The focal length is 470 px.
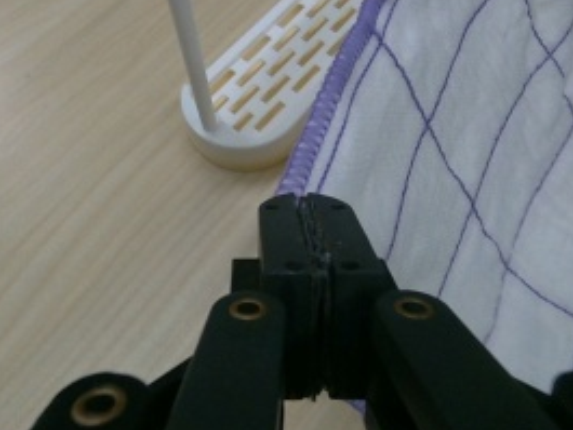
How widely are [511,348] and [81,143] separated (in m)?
0.241

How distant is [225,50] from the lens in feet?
0.924

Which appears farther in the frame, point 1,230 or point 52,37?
point 52,37

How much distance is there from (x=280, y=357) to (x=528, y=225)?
0.683ft

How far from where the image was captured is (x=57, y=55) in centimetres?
28.4

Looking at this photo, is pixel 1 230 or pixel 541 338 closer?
pixel 541 338

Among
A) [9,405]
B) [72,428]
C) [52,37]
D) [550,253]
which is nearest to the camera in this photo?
[72,428]

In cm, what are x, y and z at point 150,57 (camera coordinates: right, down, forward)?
(-8.4, -9.7, 28.2)

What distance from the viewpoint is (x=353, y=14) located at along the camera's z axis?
27.6cm

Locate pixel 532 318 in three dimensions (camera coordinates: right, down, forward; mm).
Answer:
(111, 47, 218)

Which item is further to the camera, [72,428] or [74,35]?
[74,35]

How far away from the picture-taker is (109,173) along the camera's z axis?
25.1cm

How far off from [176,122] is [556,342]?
0.218m

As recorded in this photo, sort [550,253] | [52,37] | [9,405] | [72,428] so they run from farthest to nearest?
[52,37] > [550,253] > [9,405] > [72,428]

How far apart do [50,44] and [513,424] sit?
0.322 m

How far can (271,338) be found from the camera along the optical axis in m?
0.066

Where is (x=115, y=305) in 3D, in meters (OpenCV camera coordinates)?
(-0.082, 0.044, 0.223)

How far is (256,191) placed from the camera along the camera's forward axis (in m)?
0.246

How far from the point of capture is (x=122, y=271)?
0.754 ft

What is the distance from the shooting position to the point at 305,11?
0.907 feet

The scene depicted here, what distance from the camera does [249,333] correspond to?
0.218 ft

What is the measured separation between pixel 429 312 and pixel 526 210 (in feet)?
0.625

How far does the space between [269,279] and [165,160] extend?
0.624 feet
